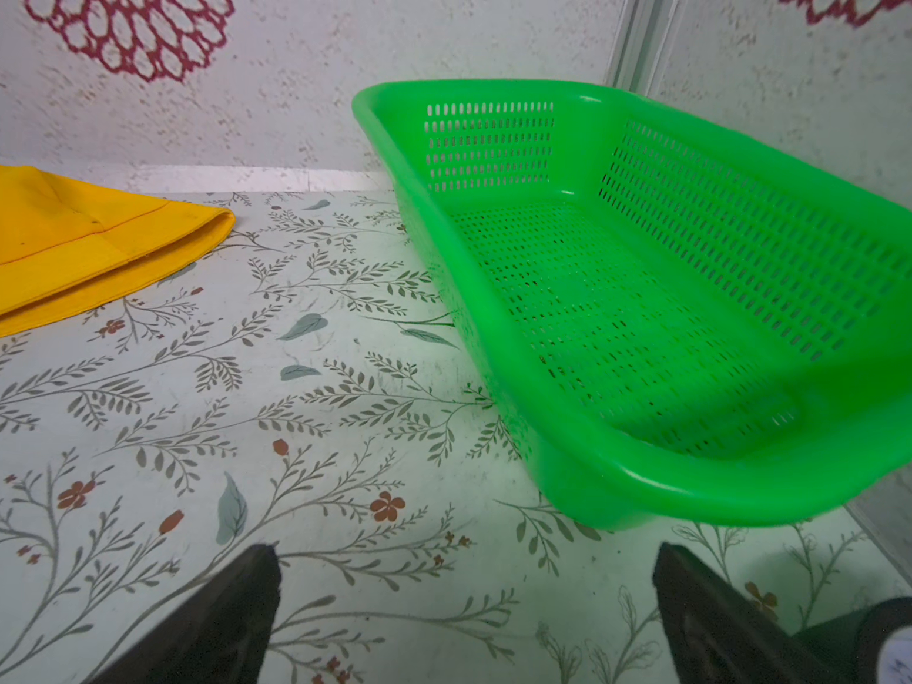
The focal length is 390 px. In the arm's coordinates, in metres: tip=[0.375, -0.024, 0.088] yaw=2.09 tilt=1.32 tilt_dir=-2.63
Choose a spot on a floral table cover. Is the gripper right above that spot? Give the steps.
Floral table cover: at (267, 402)
Spot straight below the gripper: (454, 658)
Offset right in the image ≈ -0.106 m
Offset up in the image ≈ 0.107 m
Image right, in the arm's axes = (cos(yaw), sin(yaw)) = (cos(2.09), sin(2.09)) = (-0.496, 0.868)
Image up, in the arm's axes = (-sin(yaw), cos(yaw)) = (-0.868, -0.496)
Move = offset right × image right + offset up × image up = -0.106 × (-0.496, 0.868) + 0.107 × (-0.868, -0.496) = (-0.040, -0.145) m
New position = tip + move = (0.375, -0.024) + (-0.040, -0.145) = (0.335, -0.169) m
Length of the move = √((-0.040)² + (-0.145)²) = 0.150 m
Lined up (within 0.02 m)? 0.150 ≥ 0.02, so no
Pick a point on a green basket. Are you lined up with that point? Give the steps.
Green basket: at (729, 334)
Spot straight below the gripper: (454, 658)
Offset right in the image ≈ 0.194 m
Offset up in the image ≈ 0.177 m
Image right, in the arm's axes = (cos(yaw), sin(yaw)) = (cos(2.09), sin(2.09)) = (-0.496, 0.868)
Image up, in the arm's axes = (-sin(yaw), cos(yaw)) = (-0.868, -0.496)
Move = offset right × image right + offset up × image up = 0.194 × (-0.496, 0.868) + 0.177 × (-0.868, -0.496) = (-0.250, 0.081) m
New position = tip + move = (0.375, -0.024) + (-0.250, 0.081) = (0.125, 0.057) m
Length of the move = √((-0.250)² + 0.081²) = 0.263 m
Lined up (within 0.02 m)? 0.263 ≥ 0.02, so no
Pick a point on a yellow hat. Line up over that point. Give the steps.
Yellow hat: at (32, 245)
Spot straight below the gripper: (454, 658)
Offset right in the image ≈ -0.301 m
Offset up in the image ≈ 0.212 m
Image right, in the arm's axes = (cos(yaw), sin(yaw)) = (cos(2.09), sin(2.09)) = (-0.496, 0.868)
Image up, in the arm's axes = (-sin(yaw), cos(yaw)) = (-0.868, -0.496)
Move = offset right × image right + offset up × image up = -0.301 × (-0.496, 0.868) + 0.212 × (-0.868, -0.496) = (-0.035, -0.366) m
New position = tip + move = (0.375, -0.024) + (-0.035, -0.366) = (0.340, -0.390) m
Length of the move = √((-0.035)² + (-0.366)²) = 0.368 m
Lined up before the move (within 0.02 m)? 0.368 ≥ 0.02, so no
